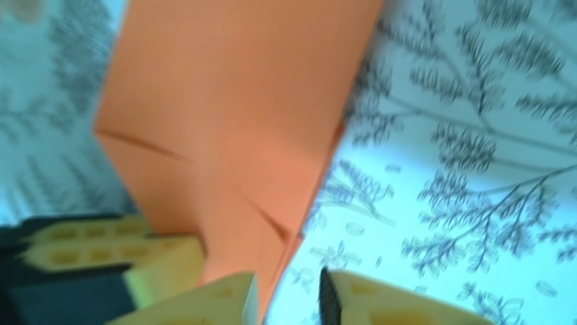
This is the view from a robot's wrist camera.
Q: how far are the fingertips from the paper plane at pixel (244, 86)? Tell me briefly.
Estimated at 74 mm.

